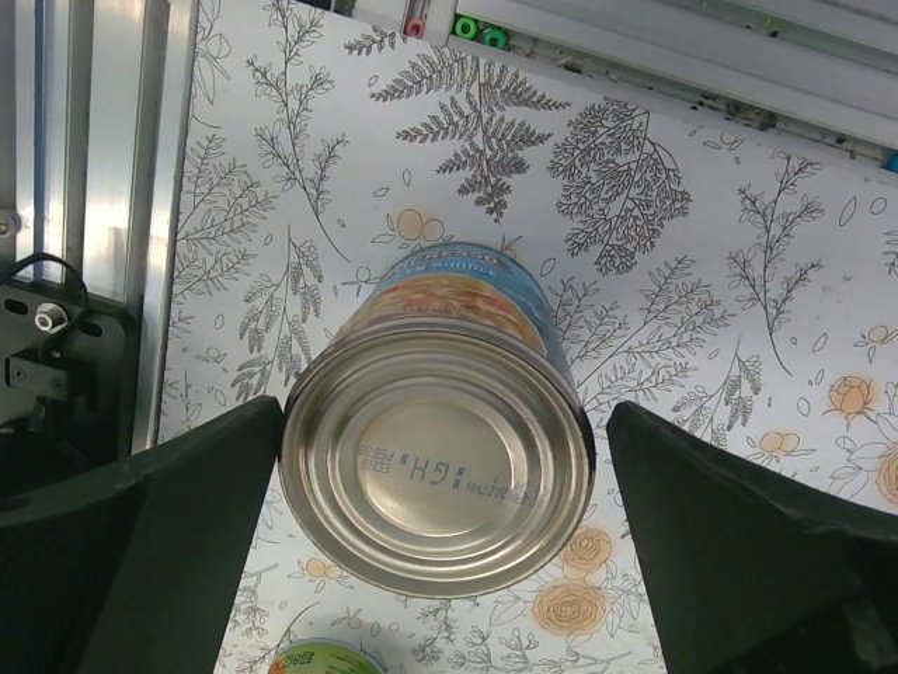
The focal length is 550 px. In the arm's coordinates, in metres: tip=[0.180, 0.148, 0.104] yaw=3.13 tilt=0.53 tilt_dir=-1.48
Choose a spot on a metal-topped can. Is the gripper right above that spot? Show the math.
Metal-topped can: at (438, 457)
Going straight down, the gripper lands at: (438, 412)
Gap right in the picture: about 0.000 m
Gap up in the picture: about -0.008 m
Picture right, in the arm's axes = (cos(yaw), sin(yaw)) = (cos(3.13), sin(3.13)) = (-1.000, 0.012)
Picture up, in the arm's axes = (-sin(yaw), cos(yaw)) = (-0.012, -1.000)
Move = gap right * picture right + gap up * picture up = 0.000 * (-1.000, 0.012) + (-0.008) * (-0.012, -1.000) = (0.000, 0.008) m
Target = tip + move = (0.180, 0.148) + (0.000, 0.008) = (0.180, 0.156) m
Length of the move = sqrt(0.000^2 + 0.008^2) = 0.008 m
Lined up (within 0.02 m)? 0.008 < 0.02, so yes
